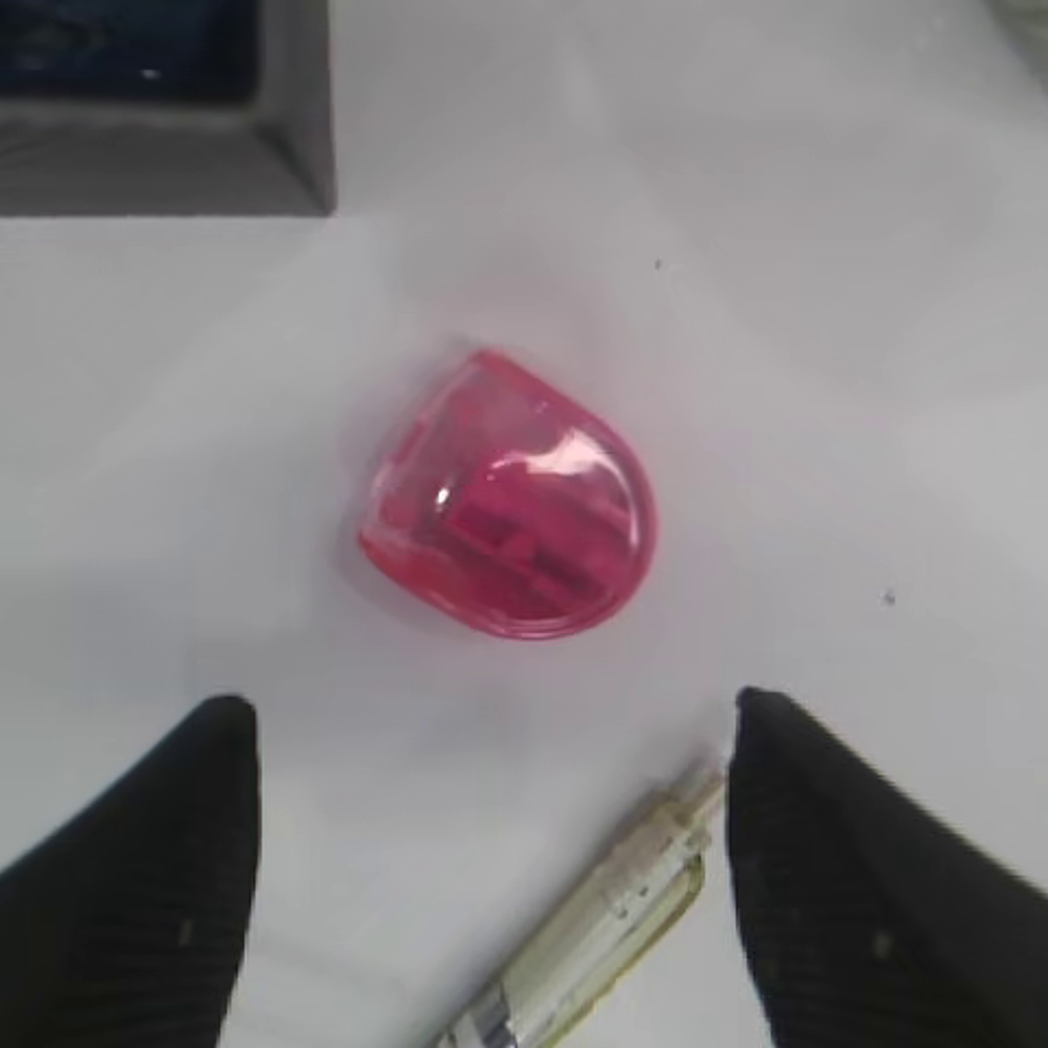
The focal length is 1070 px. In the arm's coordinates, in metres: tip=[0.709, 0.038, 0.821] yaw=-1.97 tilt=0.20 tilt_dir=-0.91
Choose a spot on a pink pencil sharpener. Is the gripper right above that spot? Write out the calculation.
Pink pencil sharpener: at (509, 498)
Where the gripper would land: (460, 622)
Offset right in the picture ≈ 0.005 m
Offset up in the picture ≈ 0.024 m
Picture right, in the arm's axes = (cos(yaw), sin(yaw)) = (cos(-1.97), sin(-1.97)) = (-0.389, -0.921)
Picture up, in the arm's axes = (-sin(yaw), cos(yaw)) = (0.921, -0.389)
Move = offset right × picture right + offset up × picture up = 0.005 × (-0.389, -0.921) + 0.024 × (0.921, -0.389) = (0.020, -0.014) m
Goal = tip + move = (0.709, 0.038) + (0.020, -0.014) = (0.729, 0.024) m
Distance to move = √(0.020² + (-0.014)²) = 0.024 m
Lined up (within 0.02 m)? 0.024 ≥ 0.02, so no
